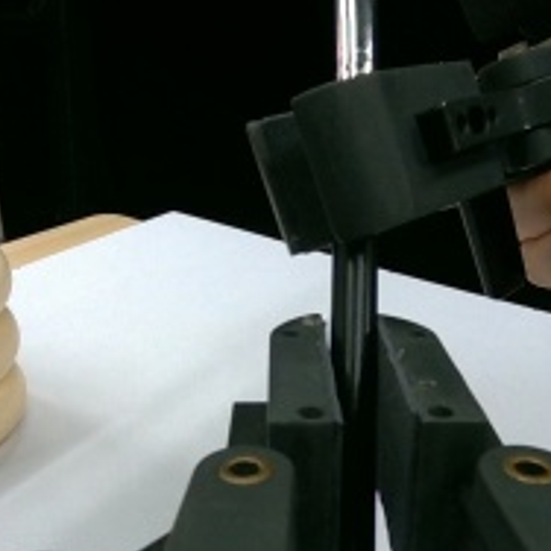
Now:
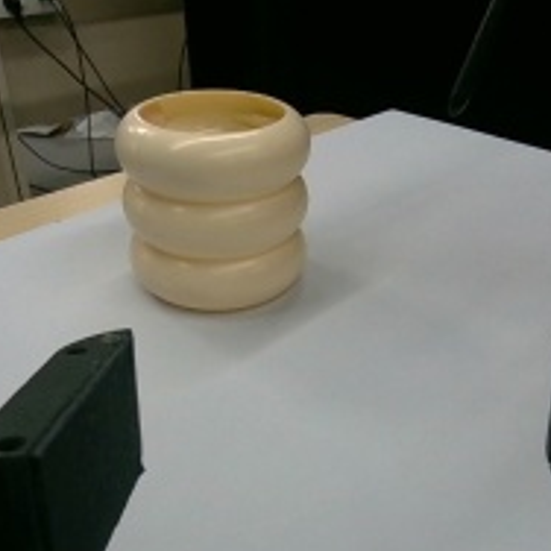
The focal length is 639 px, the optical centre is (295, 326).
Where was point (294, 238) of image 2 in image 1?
[4, 383]
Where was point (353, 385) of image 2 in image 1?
out of view
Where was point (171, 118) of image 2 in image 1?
out of view
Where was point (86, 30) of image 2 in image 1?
out of view
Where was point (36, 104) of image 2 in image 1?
out of view
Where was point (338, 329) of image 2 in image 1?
[55, 491]
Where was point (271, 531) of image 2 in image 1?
out of view
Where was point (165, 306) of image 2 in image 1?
out of view
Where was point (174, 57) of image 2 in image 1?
out of view
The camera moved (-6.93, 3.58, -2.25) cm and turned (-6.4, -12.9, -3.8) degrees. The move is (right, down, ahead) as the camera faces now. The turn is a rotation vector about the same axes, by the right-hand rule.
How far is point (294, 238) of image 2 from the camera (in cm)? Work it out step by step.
Match in image 1: (4, 383)
Lens distortion: small
With the camera's turn undone = (4, 383) rotated by (6.4, 12.9, 3.8) degrees = (164, 296)
Shift in x = 164 - 294 = -130 px
Pixels from centre = 164 - 295 = -131 px
Depth = (focal length · move right - pixels from centre · move ahead) / shift = (639 · (-6.93) - (-131) · (-2.25)) / (-130) = (-4428.27 - 294.75) / (-130) = -4723.02 / (-130) = 36.3 cm
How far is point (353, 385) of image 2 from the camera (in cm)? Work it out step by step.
Match in image 1: out of view, so can't triangulate
Depth ≈ 30.6 cm
